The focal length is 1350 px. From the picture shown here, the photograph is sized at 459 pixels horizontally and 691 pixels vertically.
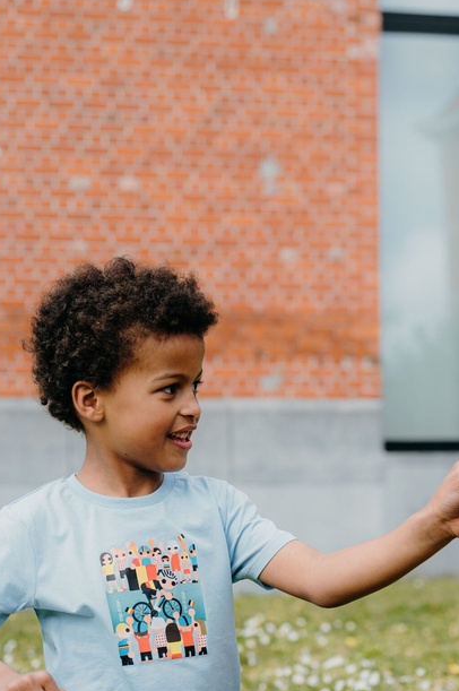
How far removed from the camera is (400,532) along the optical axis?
8.46ft

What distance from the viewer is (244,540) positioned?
114 inches

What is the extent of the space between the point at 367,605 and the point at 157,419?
4.45 m

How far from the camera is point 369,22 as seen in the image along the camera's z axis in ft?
27.9

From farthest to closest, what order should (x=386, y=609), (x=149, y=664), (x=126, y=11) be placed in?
1. (x=126, y=11)
2. (x=386, y=609)
3. (x=149, y=664)

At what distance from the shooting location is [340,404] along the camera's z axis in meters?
8.30

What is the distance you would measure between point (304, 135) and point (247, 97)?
417 mm

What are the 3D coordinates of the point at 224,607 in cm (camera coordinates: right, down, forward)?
(-1, 55, 282)

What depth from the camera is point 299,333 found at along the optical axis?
27.0 feet

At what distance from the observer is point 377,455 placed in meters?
8.38

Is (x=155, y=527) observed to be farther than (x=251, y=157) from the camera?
No

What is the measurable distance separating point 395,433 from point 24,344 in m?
5.85

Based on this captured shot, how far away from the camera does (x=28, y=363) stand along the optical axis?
7817 mm

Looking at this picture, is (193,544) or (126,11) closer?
(193,544)

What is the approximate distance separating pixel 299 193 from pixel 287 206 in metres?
0.11

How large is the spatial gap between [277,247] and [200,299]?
5.30m

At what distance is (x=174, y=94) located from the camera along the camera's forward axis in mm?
8161

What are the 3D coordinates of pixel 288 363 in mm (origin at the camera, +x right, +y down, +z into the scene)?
(361, 111, 8217)

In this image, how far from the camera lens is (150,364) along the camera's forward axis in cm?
287

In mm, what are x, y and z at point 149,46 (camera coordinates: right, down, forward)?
(-474, -1771, 8137)

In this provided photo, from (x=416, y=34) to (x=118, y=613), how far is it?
23.7ft

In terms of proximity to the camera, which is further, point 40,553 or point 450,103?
point 450,103

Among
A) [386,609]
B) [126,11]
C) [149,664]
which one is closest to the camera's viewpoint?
[149,664]
